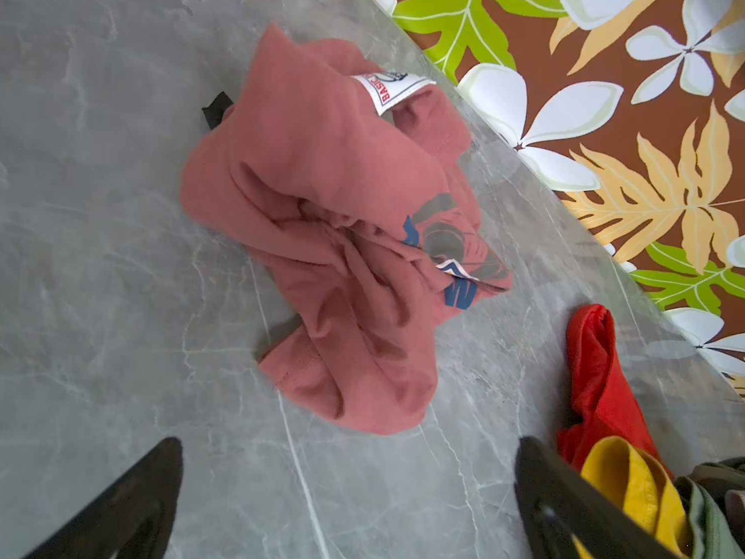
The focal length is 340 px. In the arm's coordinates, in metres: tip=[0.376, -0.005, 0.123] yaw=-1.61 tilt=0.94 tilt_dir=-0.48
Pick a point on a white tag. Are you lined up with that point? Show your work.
White tag: at (391, 88)
Going straight down, the gripper lands at: (241, 433)
Error right in the picture ≈ 0.039 m
Error up in the picture ≈ 0.163 m
Picture right, in the arm's axes = (cos(yaw), sin(yaw)) = (cos(-1.61), sin(-1.61)) = (-0.039, -0.999)
Picture up, in the arm's axes = (-sin(yaw), cos(yaw)) = (0.999, -0.039)
Move = error right × picture right + error up × picture up = 0.039 × (-0.039, -0.999) + 0.163 × (0.999, -0.039) = (0.161, -0.045) m
New position = tip + move = (0.376, -0.005) + (0.161, -0.045) = (0.537, -0.050) m
Length of the move = √(0.161² + (-0.045)²) = 0.167 m
Lined up (within 0.02 m)? 0.167 ≥ 0.02, so no
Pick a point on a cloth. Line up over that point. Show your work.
Cloth: at (344, 199)
Going straight down, the gripper lands at: (241, 433)
Error right in the picture ≈ 0.017 m
Error up in the picture ≈ 0.099 m
Picture right, in the arm's axes = (cos(yaw), sin(yaw)) = (cos(-1.61), sin(-1.61)) = (-0.039, -0.999)
Picture up, in the arm's axes = (-sin(yaw), cos(yaw)) = (0.999, -0.039)
Move = error right × picture right + error up × picture up = 0.017 × (-0.039, -0.999) + 0.099 × (0.999, -0.039) = (0.098, -0.021) m
New position = tip + move = (0.376, -0.005) + (0.098, -0.021) = (0.474, -0.026) m
Length of the move = √(0.098² + (-0.021)²) = 0.100 m
Already lined up (within 0.02 m)? 0.100 ≥ 0.02, so no
